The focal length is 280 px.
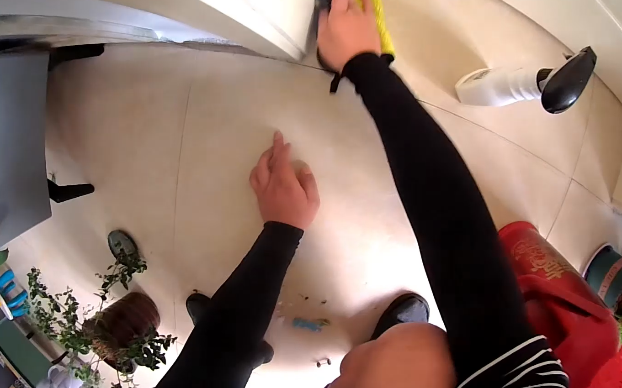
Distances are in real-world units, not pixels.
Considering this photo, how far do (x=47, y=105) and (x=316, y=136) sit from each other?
75.1 centimetres

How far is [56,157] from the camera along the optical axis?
0.548 metres

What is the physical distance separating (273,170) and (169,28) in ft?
0.916

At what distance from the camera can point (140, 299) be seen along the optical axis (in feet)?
2.059

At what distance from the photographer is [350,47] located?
13.40 inches

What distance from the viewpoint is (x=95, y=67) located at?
0.455m

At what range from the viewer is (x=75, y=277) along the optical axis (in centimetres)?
65.5

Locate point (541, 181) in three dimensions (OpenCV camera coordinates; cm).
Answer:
(44.5, -2.6, 40.4)

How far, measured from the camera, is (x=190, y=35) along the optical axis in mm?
322

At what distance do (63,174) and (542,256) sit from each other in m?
1.125

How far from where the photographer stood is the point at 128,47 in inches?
17.18

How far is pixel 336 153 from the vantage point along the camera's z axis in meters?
0.474

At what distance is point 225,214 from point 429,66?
1.529 feet

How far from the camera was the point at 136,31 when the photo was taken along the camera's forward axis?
0.887 feet

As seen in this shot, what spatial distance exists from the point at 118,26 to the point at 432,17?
1.501 feet

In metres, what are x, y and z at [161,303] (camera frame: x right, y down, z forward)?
(-0.401, 0.300, 0.642)

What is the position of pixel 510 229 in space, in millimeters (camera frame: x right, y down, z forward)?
(390, 67, 441)

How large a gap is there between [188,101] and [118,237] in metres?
0.395
